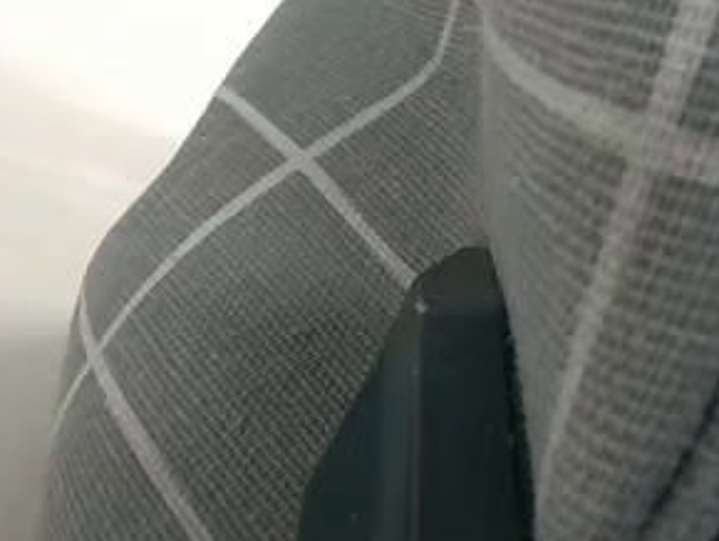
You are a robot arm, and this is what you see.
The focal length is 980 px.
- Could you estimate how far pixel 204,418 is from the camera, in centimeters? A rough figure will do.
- 10 centimeters.
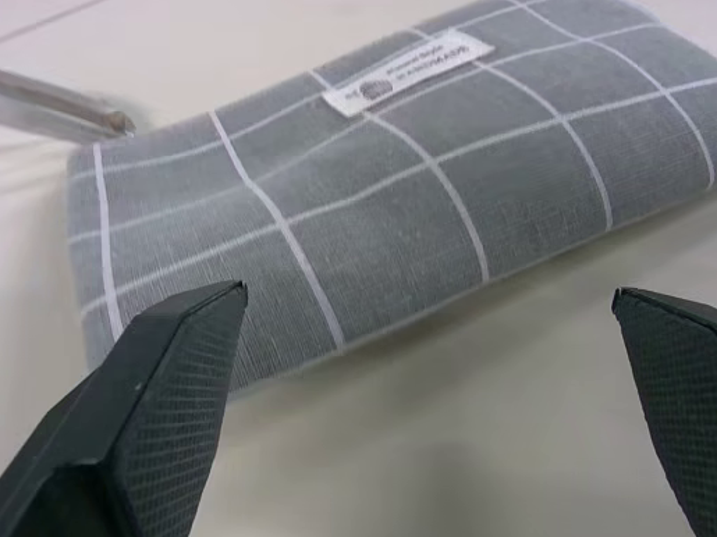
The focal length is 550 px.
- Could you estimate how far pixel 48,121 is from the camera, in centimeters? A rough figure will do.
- 22 centimeters.
